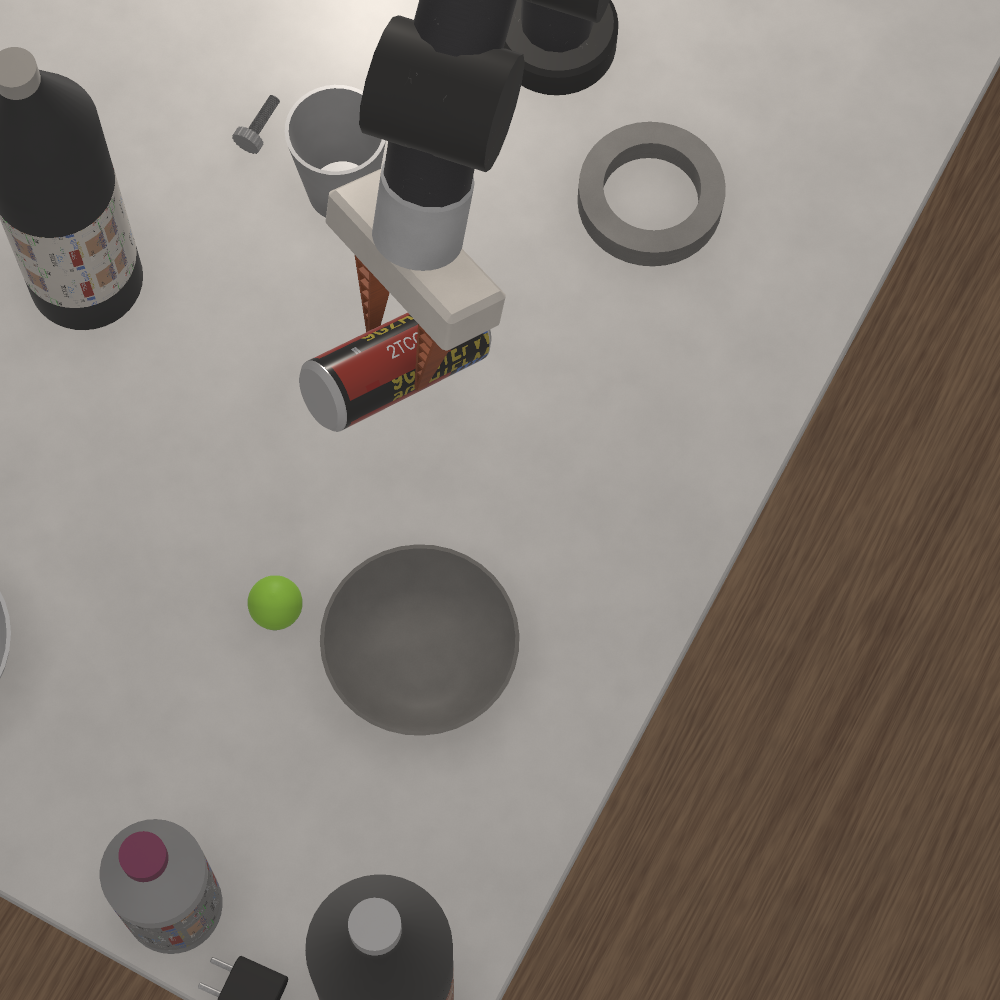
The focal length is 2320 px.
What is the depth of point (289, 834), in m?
1.642
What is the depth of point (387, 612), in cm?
169.7
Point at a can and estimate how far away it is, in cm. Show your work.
Position in the image: (374, 373)
Edges: (378, 327), (411, 394)
Apparent size = sqrt((411 - 378)^2 + (394 - 327)^2) = 75 px
Physical size ≈ 5.2 cm
Depth = focal length * physical size / apparent size = 2320 * 5.2 / 75 = 160.9 cm
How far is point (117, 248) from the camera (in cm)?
169.6
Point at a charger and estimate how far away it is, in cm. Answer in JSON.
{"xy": [248, 981], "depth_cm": 158.6}
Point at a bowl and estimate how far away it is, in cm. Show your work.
Position in the image: (419, 640)
Edges: (331, 684), (507, 595)
Apparent size = sqrt((507 - 331)^2 + (684 - 595)^2) = 197 px
Physical size ≈ 14.1 cm
Depth = focal length * physical size / apparent size = 2320 * 14.1 / 197 = 166.1 cm
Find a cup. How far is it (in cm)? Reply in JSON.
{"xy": [330, 142], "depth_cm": 180.2}
